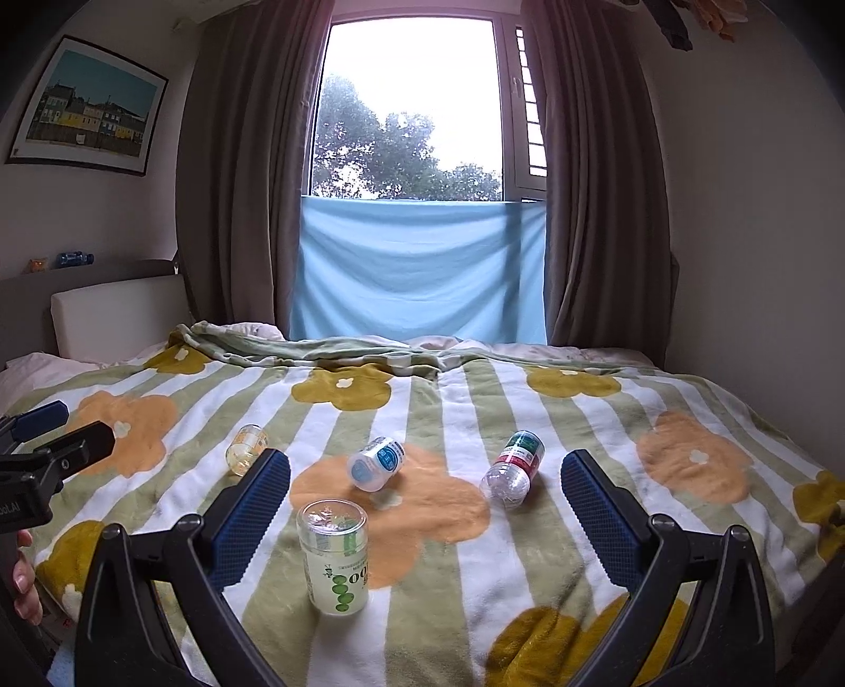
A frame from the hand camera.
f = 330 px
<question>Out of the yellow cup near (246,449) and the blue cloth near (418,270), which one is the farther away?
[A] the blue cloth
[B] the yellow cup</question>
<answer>A</answer>
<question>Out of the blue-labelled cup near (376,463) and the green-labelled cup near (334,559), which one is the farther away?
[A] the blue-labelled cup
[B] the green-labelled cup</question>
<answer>A</answer>
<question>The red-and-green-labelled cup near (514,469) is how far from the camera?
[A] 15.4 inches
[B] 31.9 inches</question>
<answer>A</answer>
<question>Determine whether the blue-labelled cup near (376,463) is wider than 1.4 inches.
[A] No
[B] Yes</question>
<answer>B</answer>
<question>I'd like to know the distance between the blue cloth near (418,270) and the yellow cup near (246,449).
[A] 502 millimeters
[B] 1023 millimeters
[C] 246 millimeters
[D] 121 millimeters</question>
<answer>B</answer>
